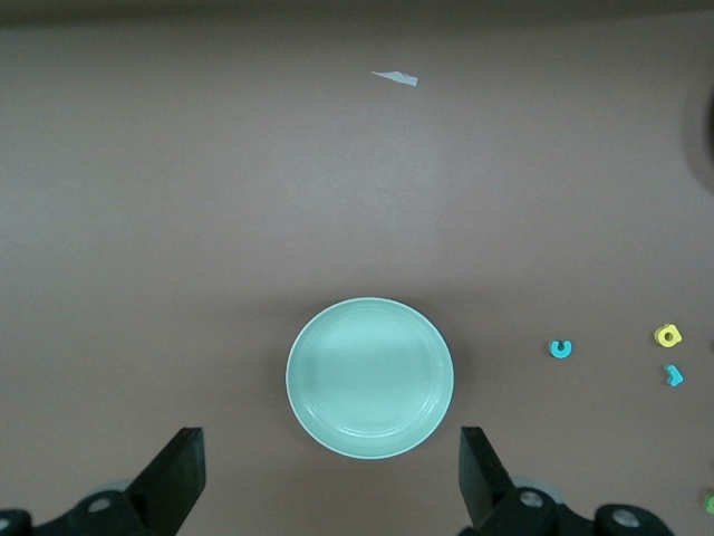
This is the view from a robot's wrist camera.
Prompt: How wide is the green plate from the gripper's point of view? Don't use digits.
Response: nineteen centimetres

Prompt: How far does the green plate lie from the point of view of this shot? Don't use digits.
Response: fifty-three centimetres

